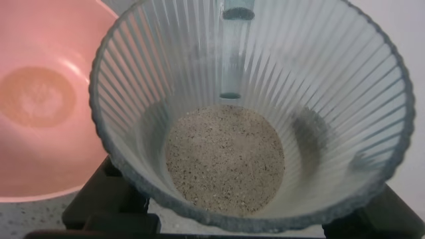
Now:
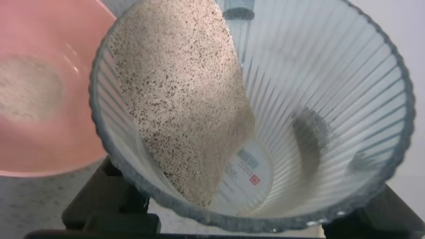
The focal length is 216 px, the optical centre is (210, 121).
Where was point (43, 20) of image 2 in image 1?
[58, 33]
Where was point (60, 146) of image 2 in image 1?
[60, 164]
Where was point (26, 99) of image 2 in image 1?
[38, 112]
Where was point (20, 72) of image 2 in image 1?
[35, 85]
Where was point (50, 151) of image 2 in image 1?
[47, 169]
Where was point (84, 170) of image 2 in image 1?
hidden
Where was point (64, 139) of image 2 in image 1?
[67, 156]
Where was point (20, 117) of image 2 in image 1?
[28, 131]
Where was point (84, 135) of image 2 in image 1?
[87, 153]
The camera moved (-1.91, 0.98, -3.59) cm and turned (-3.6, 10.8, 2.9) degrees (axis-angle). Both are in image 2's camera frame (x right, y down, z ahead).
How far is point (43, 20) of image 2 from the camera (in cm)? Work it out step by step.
In image 1: (58, 33)
Lens distortion: small
Corrected for the turn = (58, 33) rotated by (3.6, -10.8, -2.9) degrees = (-26, 10)
Shift in x = -26 - 43 = -69 px
Pixels from centre = -26 - 210 = -236 px
Depth = (focal length · move right - pixels from centre · move ahead) / shift = (216 · (-1.91) - (-236) · (-3.59)) / (-69) = (-412.56 - 847.24) / (-69) = -1259.8 / (-69) = 18.3 cm
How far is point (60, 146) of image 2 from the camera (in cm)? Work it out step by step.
In image 1: (60, 164)
Lens distortion: small
Corrected for the turn = (60, 164) rotated by (3.6, -10.8, -2.9) degrees = (-5, 166)
Shift in x = -5 - 60 = -65 px
Pixels from centre = -5 - 210 = -215 px
Depth = (focal length · move right - pixels from centre · move ahead) / shift = (216 · (-1.91) - (-215) · (-3.59)) / (-65) = (-412.56 - 771.85) / (-65) = -1184.41 / (-65) = 18.2 cm
